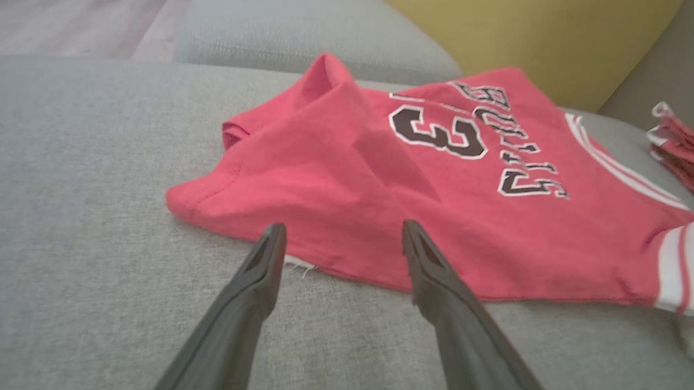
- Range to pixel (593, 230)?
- 204 mm.
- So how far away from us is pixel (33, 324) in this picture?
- 101 mm.
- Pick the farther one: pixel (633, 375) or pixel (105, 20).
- Pixel (105, 20).
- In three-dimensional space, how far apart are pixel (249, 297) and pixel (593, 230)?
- 239 mm.
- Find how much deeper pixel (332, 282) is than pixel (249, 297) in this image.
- 68 mm.
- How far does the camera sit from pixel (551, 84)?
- 578 mm.
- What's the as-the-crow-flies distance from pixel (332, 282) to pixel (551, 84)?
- 654 mm.
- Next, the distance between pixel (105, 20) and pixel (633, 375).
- 1837 mm.
